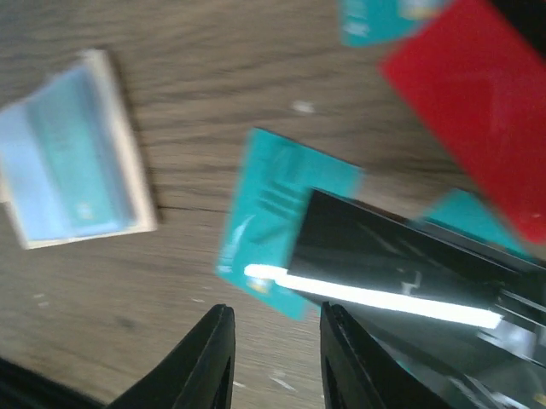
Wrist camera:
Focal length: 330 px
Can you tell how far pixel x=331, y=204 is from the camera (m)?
Roughly 0.147m from the viewpoint.
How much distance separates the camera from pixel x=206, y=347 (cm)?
I'd estimate 6.8cm.
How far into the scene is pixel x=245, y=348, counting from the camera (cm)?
19.2cm, roughly.
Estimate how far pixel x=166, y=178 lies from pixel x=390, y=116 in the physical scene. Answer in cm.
They're about 12.3cm apart.
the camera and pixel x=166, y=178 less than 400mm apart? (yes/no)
yes
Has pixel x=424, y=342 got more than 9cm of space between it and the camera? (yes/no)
yes
